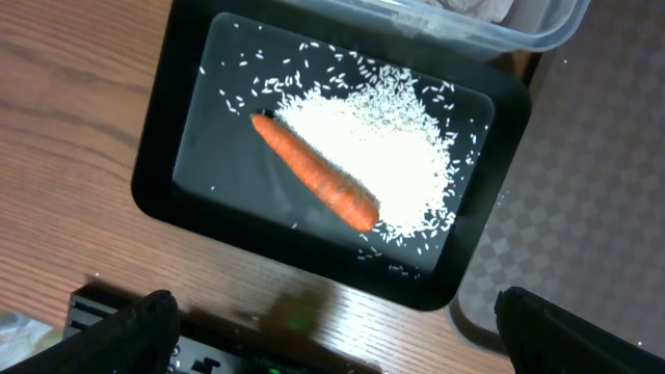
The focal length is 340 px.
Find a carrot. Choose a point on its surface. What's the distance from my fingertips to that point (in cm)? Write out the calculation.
Where the fingertips would meet: pixel (331, 307), depth ≈ 9.5 cm
Carrot: pixel (343, 195), depth ≈ 26.5 cm
Ahead = object depth − fingertip depth = 26.5 − 9.5 = 17.0 cm
Right of the fingertips ≈ 0.7 cm
Down from the fingertips ≈ -2.7 cm
Total distance = √(ahead² + right² + down²) = √(17.0² + 0.7² + (-2.7)²) = 17.2 cm
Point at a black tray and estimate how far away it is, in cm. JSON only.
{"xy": [243, 212], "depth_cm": 30.2}
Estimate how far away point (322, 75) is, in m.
0.279
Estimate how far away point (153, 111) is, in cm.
26.7
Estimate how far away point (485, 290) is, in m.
0.289
